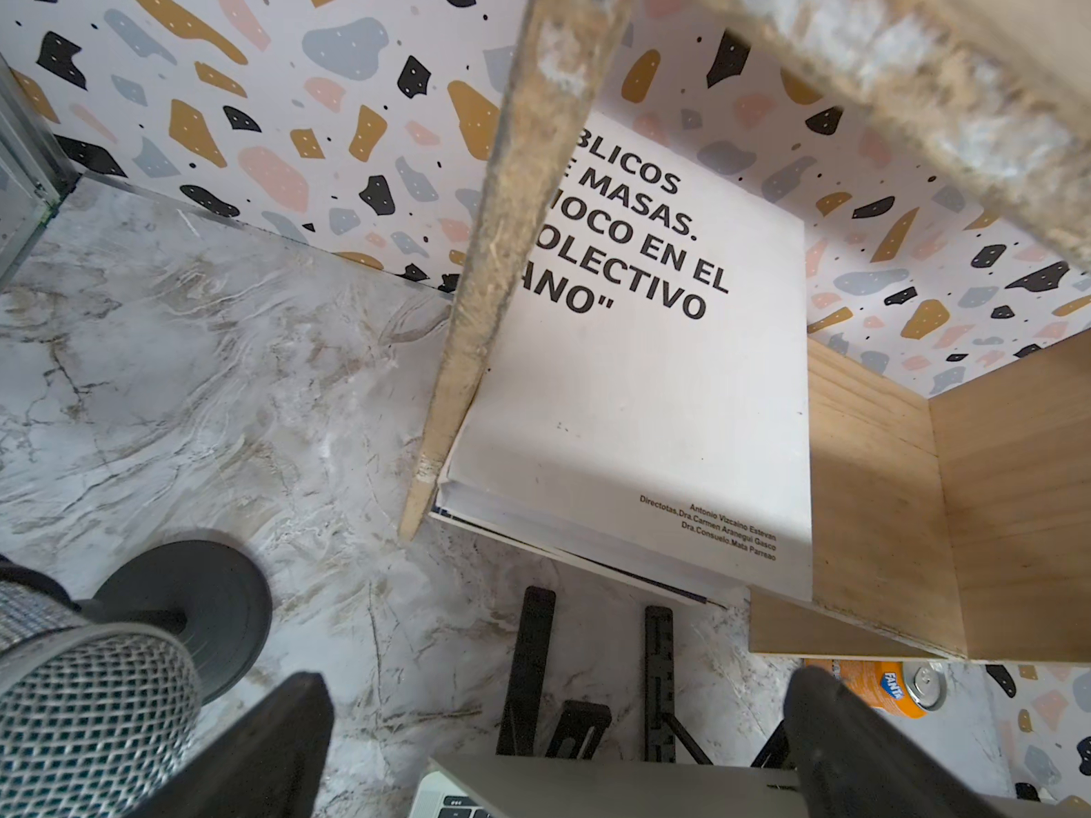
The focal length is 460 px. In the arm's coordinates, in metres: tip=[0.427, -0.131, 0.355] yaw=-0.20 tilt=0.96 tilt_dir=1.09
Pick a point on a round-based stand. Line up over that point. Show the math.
Round-based stand: at (191, 587)
Going straight down, the gripper lands at: (413, 671)
Error right in the picture ≈ -0.164 m
Error up in the picture ≈ 0.054 m
Picture right, in the arm's axes = (cos(yaw), sin(yaw)) = (cos(-0.20), sin(-0.20)) = (0.980, -0.199)
Picture up, in the arm's axes = (-sin(yaw), cos(yaw)) = (0.199, 0.980)
Move = error right × picture right + error up × picture up = -0.164 × (0.980, -0.199) + 0.054 × (0.199, 0.980) = (-0.150, 0.086) m
New position = tip + move = (0.427, -0.131) + (-0.150, 0.086) = (0.277, -0.045) m
Distance to move = √((-0.150)² + 0.086²) = 0.173 m
Lined up before moving (within 0.02 m)? 0.173 ≥ 0.02, so no
